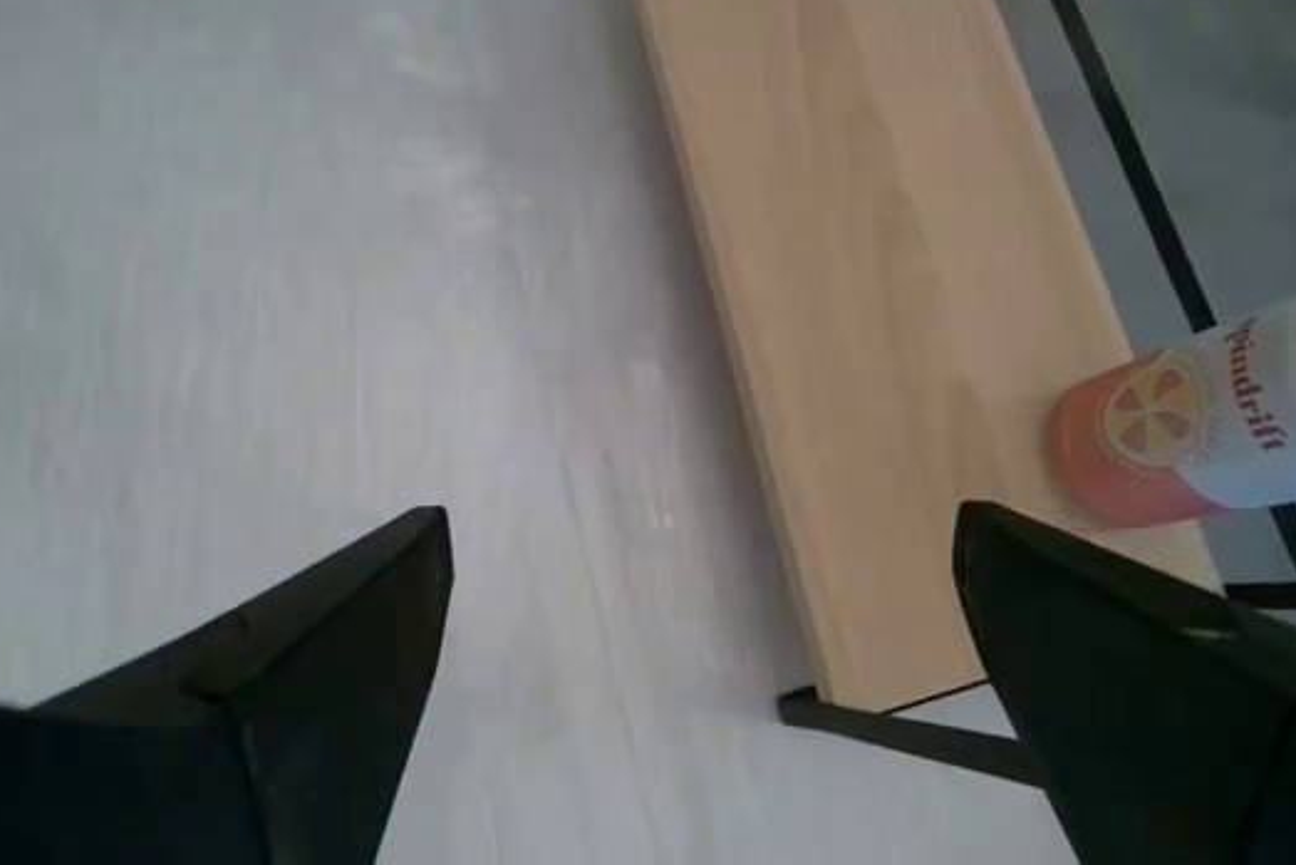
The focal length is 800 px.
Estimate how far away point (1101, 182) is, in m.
1.525
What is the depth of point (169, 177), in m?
0.328
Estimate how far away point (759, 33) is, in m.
0.366
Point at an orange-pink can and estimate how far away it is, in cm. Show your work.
Location: (1255, 420)
Endpoints: (1227, 324), (1258, 508)
Size in the image = sqrt((1258 - 1227)^2 + (508 - 324)^2) = 187 px
Actual size: about 6.2 cm
Distance from the camera = focal length * actual size / size in the image = 800 * 6.2 / 187 = 26.5 cm
